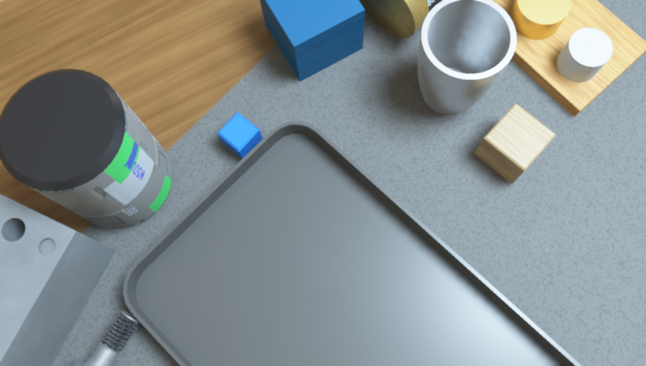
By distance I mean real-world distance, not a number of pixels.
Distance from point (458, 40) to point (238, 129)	17 centimetres
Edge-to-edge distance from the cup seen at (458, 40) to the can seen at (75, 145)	18 centimetres
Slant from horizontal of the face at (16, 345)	90°
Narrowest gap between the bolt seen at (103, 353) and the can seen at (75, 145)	6 centimetres
